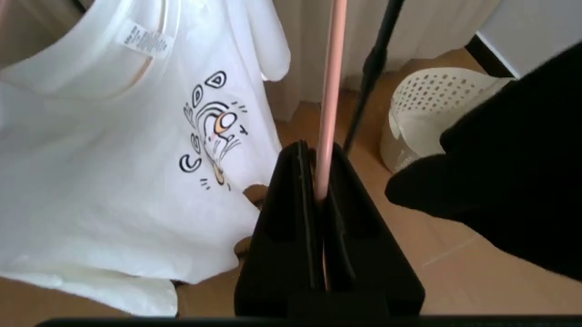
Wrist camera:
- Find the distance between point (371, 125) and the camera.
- 136.5cm
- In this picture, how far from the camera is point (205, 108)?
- 45.7cm
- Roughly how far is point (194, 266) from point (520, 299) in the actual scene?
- 120.5cm
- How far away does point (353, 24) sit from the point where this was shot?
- 101.8cm
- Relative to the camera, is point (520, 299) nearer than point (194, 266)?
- nope
